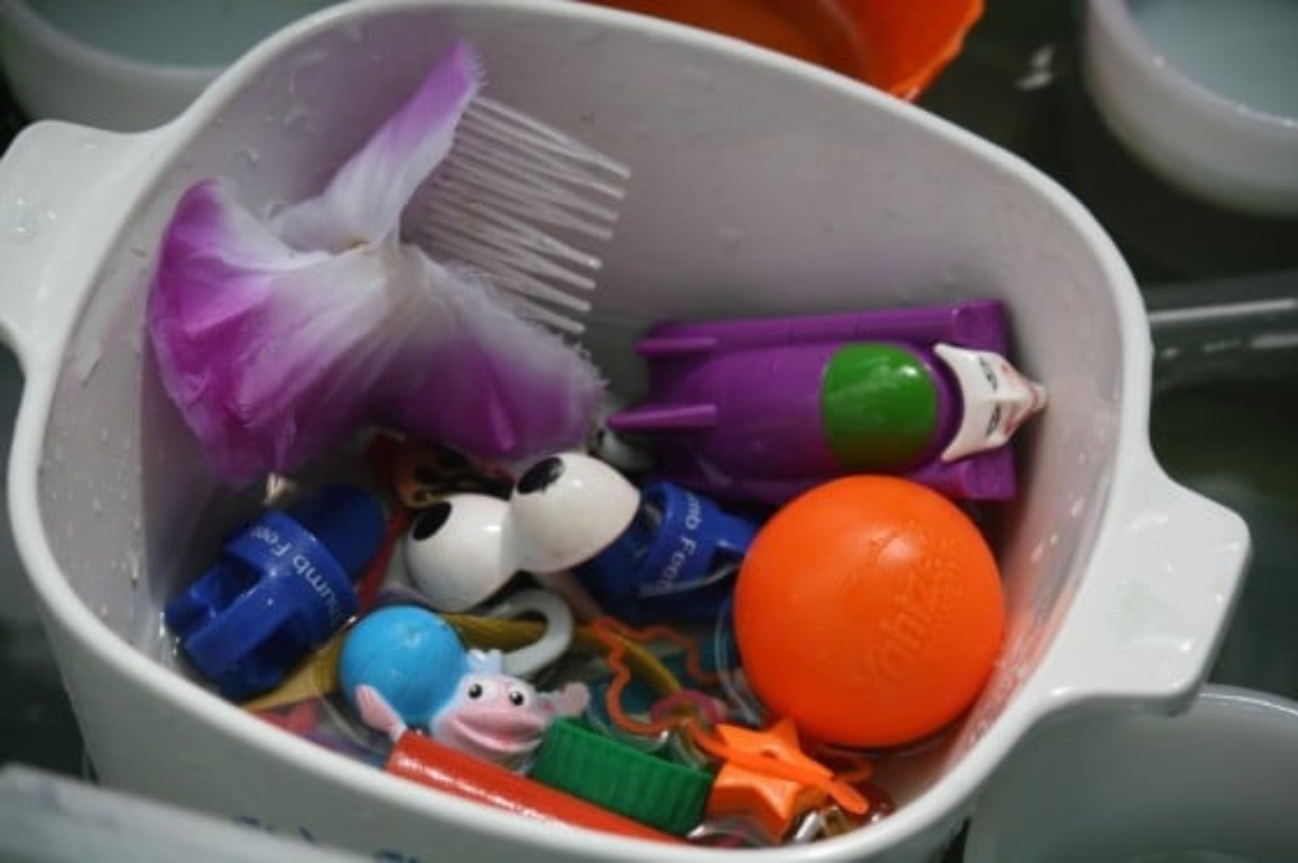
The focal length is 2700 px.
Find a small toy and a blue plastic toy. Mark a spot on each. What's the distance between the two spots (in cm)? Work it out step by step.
Small toy: pixel (835, 402), depth ≈ 43.3 cm
Blue plastic toy: pixel (276, 590), depth ≈ 42.3 cm
Offset in the image plane ≈ 9.3 cm
Depth offset = 43.3 − 42.3 = 1.0 cm
Distance = √(offset in the image plane² + depth offset²) = √(9.3² + 1.0²) = 9.4 cm
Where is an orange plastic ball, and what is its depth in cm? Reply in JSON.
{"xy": [868, 611], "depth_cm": 40.4}
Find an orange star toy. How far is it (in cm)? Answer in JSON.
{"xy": [773, 778], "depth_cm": 40.6}
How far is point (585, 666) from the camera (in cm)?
45.1
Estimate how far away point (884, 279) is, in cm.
45.4
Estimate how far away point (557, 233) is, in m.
0.461
